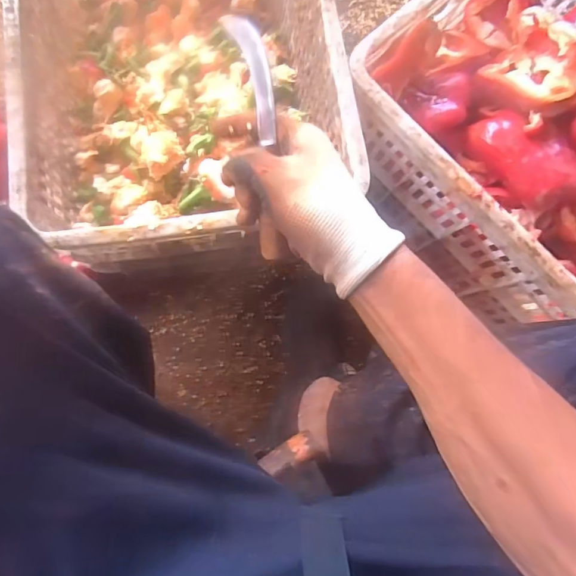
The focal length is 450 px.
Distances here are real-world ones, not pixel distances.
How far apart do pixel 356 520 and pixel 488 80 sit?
48.2cm

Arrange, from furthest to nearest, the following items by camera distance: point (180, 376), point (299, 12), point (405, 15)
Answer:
point (180, 376) > point (299, 12) > point (405, 15)

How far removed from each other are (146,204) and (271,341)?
1.029 feet

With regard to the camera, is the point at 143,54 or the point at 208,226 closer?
the point at 208,226

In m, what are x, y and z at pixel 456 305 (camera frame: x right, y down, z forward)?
(0.103, 0.010, 0.298)

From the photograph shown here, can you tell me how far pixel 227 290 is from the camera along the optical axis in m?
0.717

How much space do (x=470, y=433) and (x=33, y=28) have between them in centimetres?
60.0

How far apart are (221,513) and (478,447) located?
0.199 m

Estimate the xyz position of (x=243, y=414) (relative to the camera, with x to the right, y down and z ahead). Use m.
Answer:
(-0.072, 0.192, 0.686)

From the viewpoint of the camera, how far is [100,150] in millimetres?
548

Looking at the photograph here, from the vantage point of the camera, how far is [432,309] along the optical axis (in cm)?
29.4

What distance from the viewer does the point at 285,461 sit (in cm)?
52.5

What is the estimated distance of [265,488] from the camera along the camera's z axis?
1.258ft

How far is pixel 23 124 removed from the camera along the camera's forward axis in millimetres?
413

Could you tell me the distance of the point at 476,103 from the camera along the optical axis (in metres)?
0.549

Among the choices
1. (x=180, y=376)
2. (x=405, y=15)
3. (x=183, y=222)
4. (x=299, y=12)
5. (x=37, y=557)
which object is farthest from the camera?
(x=180, y=376)

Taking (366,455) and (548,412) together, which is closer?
(548,412)

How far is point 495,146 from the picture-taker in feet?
1.747

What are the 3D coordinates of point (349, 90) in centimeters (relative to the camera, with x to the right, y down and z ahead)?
(6.1, -20.3, 45.9)

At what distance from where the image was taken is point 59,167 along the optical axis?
52.1 cm

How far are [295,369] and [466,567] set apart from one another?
0.321 metres

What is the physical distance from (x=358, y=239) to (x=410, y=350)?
3.18 inches

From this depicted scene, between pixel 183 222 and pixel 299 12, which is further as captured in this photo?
pixel 299 12
